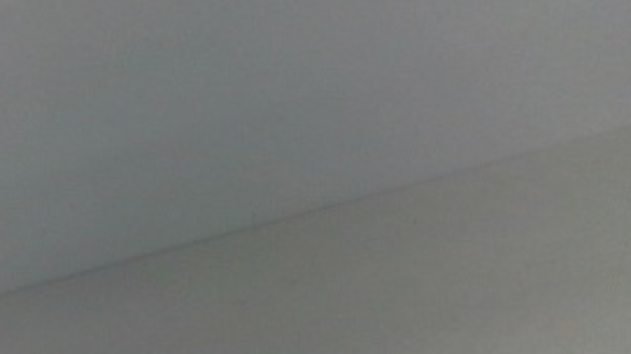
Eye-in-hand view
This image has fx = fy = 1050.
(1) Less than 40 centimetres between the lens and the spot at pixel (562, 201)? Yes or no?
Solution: no
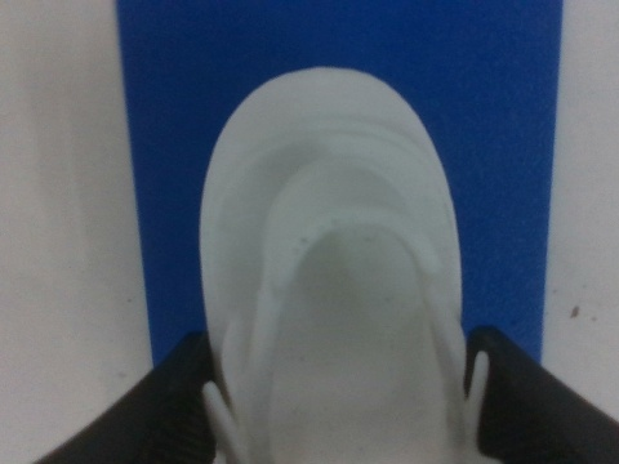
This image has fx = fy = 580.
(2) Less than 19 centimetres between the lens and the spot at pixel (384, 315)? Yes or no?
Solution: yes
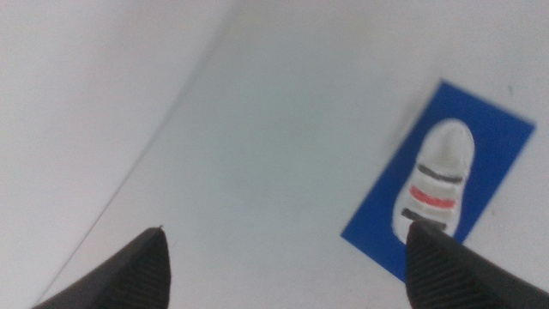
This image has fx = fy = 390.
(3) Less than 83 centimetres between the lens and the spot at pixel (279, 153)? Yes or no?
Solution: yes
